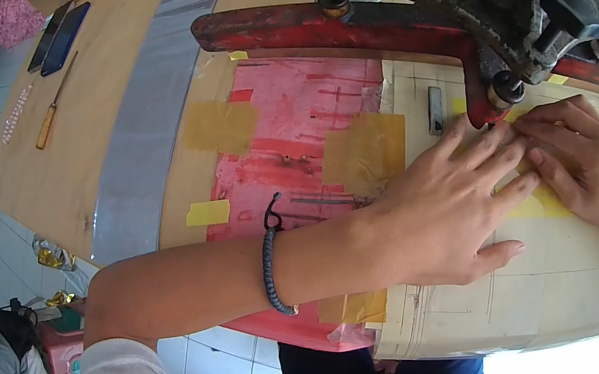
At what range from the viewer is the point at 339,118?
0.262m

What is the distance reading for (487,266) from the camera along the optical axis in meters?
0.189

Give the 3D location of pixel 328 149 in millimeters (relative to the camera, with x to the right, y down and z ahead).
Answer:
(24, -32, 256)

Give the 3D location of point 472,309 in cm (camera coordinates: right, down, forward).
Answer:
(13.4, 10.1, 20.4)

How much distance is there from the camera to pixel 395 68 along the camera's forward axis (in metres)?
0.260

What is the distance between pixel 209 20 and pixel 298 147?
139 millimetres

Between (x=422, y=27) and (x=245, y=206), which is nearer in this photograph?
(x=422, y=27)

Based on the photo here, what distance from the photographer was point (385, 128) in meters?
0.247

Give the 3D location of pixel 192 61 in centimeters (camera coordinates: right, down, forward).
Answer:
(-12.1, -13.5, 30.6)

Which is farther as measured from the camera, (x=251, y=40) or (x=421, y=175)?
(x=251, y=40)

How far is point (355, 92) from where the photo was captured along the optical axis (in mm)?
264

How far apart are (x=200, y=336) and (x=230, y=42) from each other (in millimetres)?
1188

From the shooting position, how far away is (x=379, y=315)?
0.218 meters

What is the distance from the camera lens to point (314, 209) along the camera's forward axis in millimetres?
247

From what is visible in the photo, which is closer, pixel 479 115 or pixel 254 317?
pixel 479 115

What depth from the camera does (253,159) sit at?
0.264m

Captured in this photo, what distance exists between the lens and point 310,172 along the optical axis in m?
0.256

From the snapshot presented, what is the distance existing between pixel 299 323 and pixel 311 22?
234 millimetres

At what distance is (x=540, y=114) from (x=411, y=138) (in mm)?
122

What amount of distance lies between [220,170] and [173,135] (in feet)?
0.223

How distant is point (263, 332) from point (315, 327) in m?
0.045
